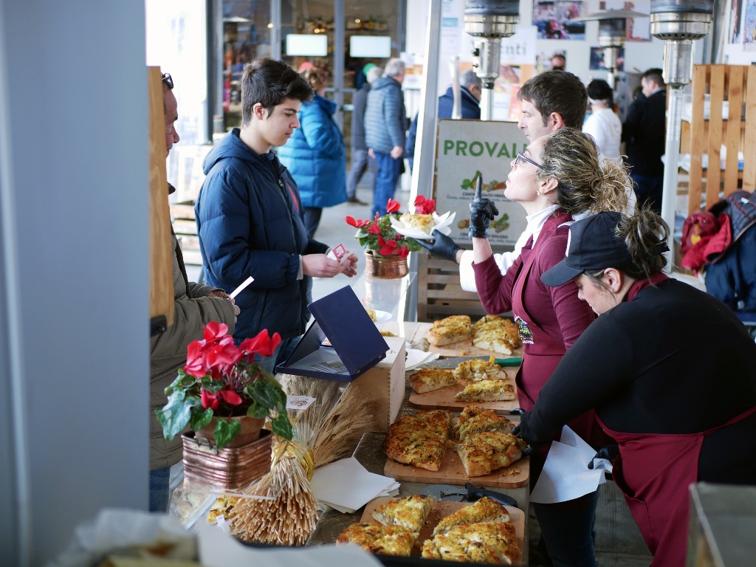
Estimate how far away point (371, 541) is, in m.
1.656
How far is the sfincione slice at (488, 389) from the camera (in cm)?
260.0
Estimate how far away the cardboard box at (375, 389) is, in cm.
232.0
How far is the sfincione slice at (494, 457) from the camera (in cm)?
209.0
